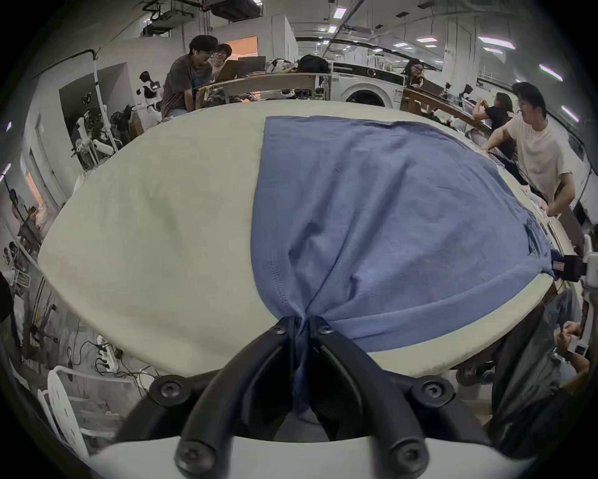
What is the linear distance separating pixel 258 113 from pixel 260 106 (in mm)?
190

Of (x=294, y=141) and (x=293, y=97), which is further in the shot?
(x=293, y=97)

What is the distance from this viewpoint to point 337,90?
39.74 inches

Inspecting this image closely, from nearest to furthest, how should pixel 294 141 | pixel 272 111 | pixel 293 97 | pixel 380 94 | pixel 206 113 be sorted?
pixel 294 141, pixel 272 111, pixel 206 113, pixel 380 94, pixel 293 97

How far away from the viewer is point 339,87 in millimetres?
986

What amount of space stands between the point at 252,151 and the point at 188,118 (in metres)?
0.661

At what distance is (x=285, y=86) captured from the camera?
1.030 m

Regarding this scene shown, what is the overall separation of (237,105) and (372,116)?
1.990ft

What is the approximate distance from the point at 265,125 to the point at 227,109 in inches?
18.01

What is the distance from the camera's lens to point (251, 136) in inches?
11.57

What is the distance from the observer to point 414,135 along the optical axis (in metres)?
0.323

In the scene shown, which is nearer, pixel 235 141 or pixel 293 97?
pixel 235 141

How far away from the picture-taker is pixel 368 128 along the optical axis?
31.8 cm

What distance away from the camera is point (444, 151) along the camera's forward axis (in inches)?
11.60

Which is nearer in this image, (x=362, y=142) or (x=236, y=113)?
(x=362, y=142)

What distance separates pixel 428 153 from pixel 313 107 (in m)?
0.450

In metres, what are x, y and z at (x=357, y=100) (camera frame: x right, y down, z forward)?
(0.458, -1.105, 1.071)

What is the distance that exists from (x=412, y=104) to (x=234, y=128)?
5.090 feet

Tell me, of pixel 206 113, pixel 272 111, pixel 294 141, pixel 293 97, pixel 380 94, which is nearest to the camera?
pixel 294 141

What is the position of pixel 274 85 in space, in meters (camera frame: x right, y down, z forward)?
(-0.190, -1.181, 1.012)

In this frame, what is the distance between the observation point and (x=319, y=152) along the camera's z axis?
0.244 metres

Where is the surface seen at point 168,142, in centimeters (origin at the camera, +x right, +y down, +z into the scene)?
(-33.8, -25.1, 32.9)
